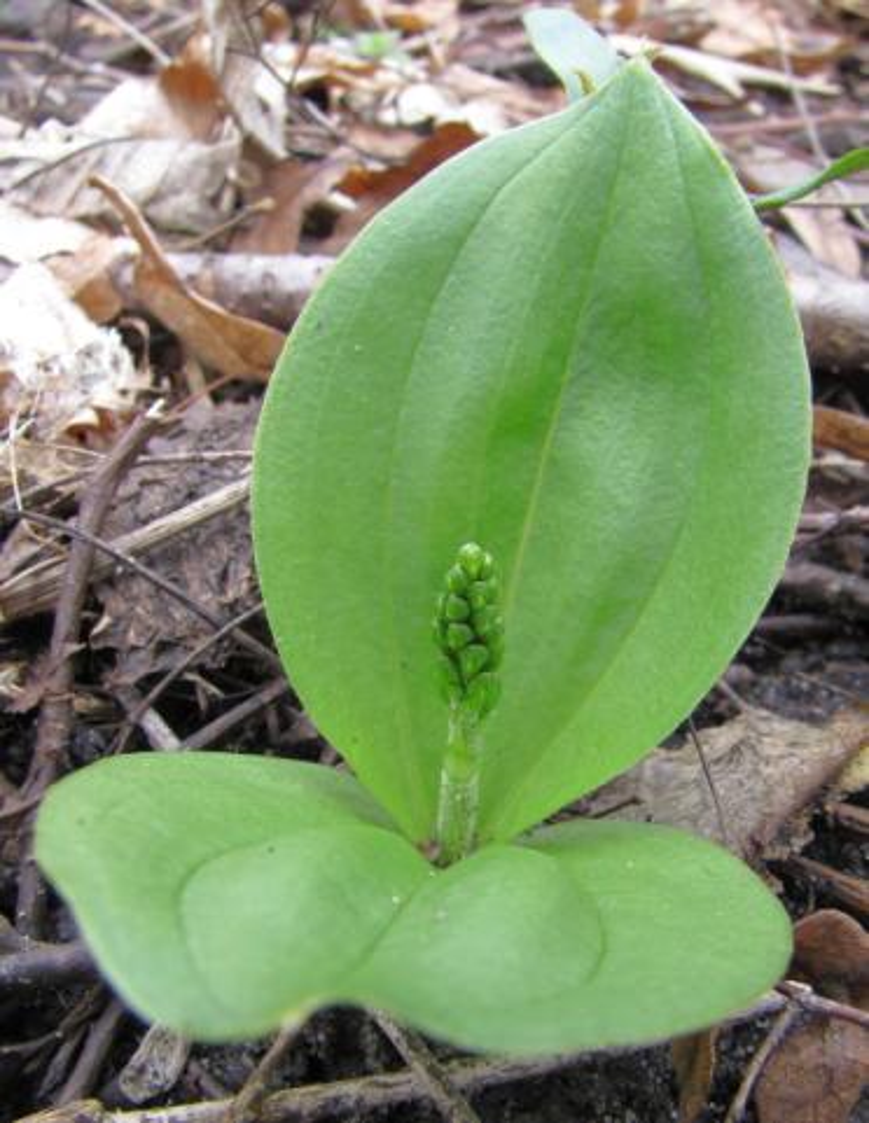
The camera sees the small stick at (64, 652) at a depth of 9.8 inches.
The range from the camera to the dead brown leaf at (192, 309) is 12.8 inches.
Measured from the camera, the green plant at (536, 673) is 8.9 inches away.
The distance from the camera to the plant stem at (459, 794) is 8.6 inches.
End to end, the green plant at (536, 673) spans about 4.4 inches.
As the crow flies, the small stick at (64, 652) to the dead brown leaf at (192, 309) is 3.7 inches.
